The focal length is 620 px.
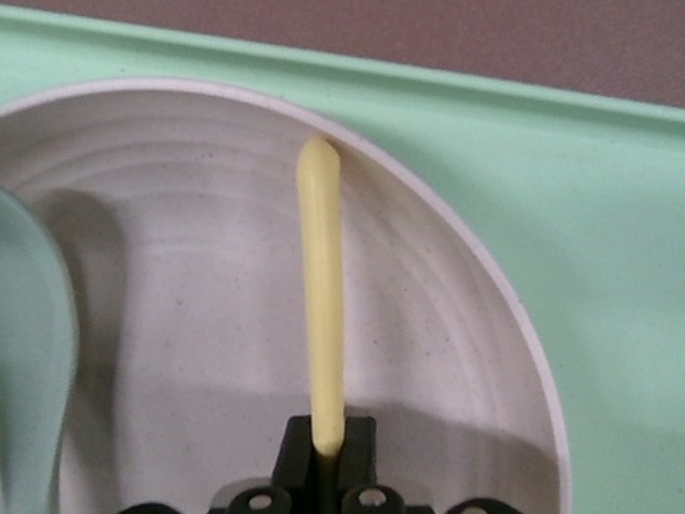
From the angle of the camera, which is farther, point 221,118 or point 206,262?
point 206,262

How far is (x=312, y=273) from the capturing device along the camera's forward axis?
0.486 ft

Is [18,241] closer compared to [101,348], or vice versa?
[18,241]

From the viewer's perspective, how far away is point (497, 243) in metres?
0.16

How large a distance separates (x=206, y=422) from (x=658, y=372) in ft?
0.41

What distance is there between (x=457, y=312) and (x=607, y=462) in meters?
0.06

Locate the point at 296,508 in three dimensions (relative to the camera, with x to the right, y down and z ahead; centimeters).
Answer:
(-0.9, 5.1, 12.7)

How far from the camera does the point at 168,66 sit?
0.556 ft

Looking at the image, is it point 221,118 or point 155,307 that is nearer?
point 221,118

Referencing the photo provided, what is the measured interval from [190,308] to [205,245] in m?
0.02

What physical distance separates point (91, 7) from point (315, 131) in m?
0.08

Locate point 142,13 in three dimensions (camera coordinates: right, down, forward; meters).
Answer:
(-0.055, -0.067, 0.170)

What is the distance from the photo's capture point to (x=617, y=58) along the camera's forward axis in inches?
6.14

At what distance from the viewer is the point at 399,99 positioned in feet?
0.53

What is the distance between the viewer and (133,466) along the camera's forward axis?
18.2cm

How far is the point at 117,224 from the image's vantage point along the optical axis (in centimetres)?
17.1

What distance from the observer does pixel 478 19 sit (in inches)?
6.26

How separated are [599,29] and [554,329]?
80 millimetres

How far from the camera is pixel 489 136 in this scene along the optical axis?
16.1cm

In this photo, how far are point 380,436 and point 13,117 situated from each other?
0.12 meters

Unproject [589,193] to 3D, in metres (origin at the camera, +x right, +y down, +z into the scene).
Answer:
(0.066, -0.017, 0.160)
